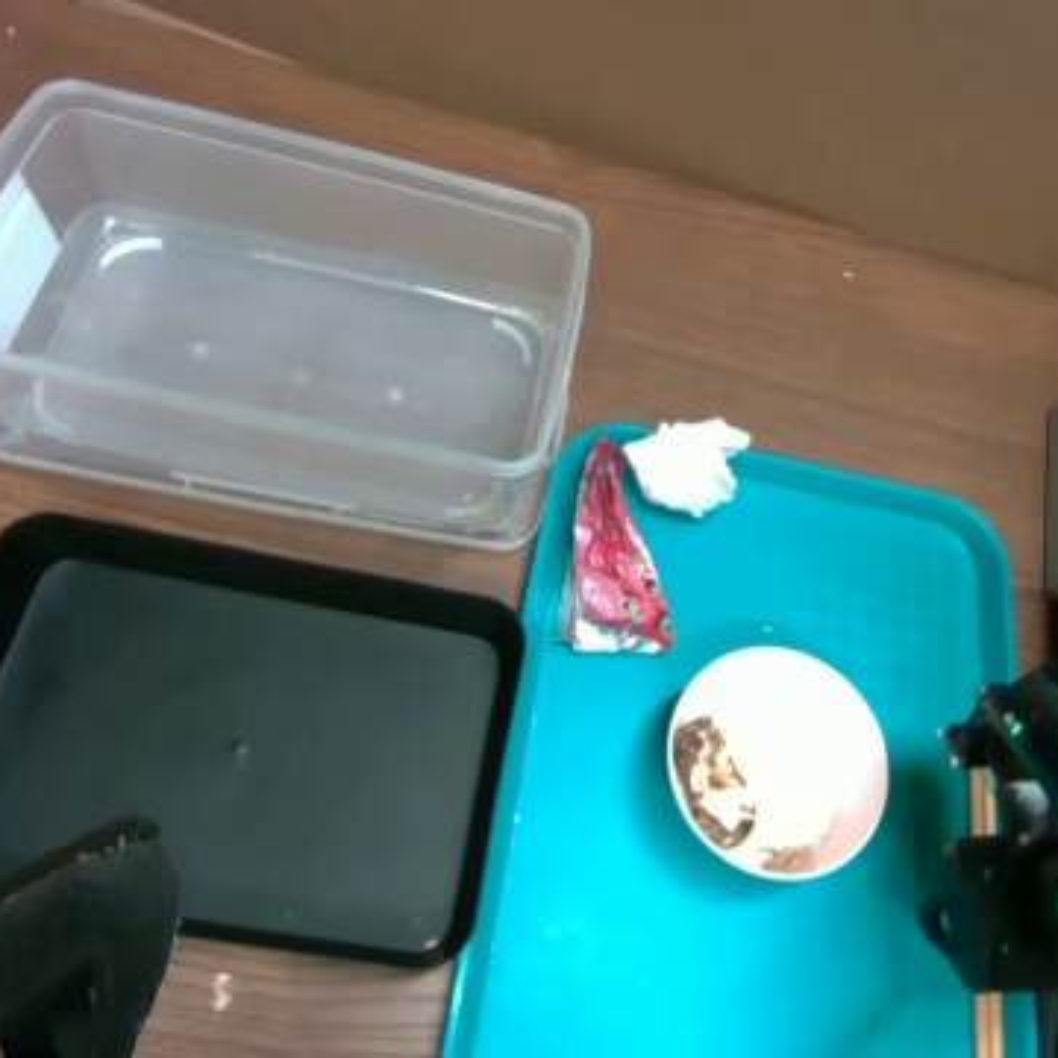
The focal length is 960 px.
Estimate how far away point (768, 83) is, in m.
0.646
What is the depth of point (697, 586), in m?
0.583
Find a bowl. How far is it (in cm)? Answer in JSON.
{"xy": [771, 739], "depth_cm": 52.7}
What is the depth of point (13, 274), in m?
0.519
